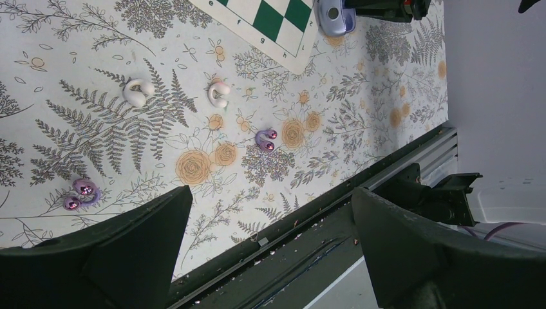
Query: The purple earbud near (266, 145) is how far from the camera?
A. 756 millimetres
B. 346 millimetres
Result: B. 346 millimetres
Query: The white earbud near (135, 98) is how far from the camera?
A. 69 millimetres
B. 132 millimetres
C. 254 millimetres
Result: C. 254 millimetres
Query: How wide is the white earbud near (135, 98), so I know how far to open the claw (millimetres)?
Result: 20 millimetres.
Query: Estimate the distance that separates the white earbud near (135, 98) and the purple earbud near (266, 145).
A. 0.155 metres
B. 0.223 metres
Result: A. 0.155 metres
